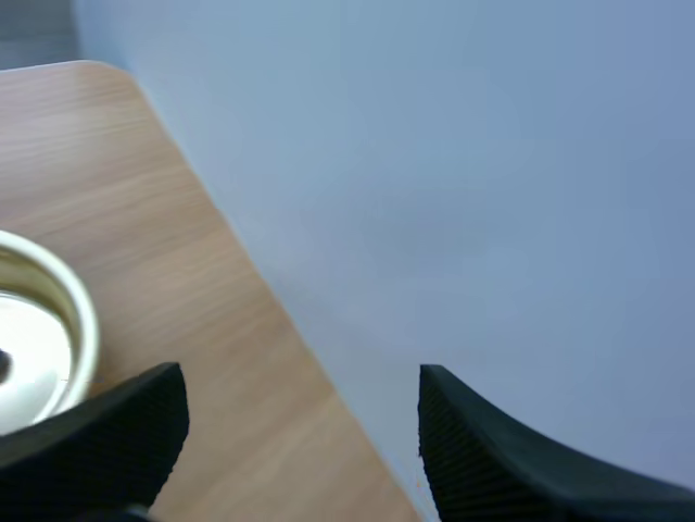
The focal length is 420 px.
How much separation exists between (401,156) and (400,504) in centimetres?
32.2

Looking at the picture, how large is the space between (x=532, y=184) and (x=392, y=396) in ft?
0.687

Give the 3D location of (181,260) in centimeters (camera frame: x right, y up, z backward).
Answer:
(-15.3, 0.4, -38.3)

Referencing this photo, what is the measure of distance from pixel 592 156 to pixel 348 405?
1.025 feet

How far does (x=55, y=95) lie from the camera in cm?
39.5

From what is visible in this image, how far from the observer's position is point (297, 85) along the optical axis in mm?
237

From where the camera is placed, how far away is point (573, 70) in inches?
5.19

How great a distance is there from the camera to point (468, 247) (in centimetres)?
19.7

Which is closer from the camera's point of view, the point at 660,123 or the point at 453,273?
the point at 660,123

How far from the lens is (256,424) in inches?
14.01

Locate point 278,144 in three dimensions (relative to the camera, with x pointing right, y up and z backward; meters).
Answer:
(-0.048, 0.080, -0.279)

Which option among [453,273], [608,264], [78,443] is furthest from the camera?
[453,273]

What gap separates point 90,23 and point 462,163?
1.616 ft

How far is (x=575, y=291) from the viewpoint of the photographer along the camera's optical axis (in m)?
0.167

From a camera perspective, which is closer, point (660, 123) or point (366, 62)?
point (660, 123)

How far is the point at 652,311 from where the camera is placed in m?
0.148

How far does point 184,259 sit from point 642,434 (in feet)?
1.160

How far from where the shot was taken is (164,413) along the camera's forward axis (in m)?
0.102

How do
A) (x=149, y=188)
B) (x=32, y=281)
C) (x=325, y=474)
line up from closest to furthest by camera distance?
1. (x=32, y=281)
2. (x=325, y=474)
3. (x=149, y=188)

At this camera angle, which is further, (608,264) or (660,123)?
(608,264)

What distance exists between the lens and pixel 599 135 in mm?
135

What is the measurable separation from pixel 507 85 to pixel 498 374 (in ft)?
0.469

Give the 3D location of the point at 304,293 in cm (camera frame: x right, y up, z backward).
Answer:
(-3.8, -2.3, -35.4)
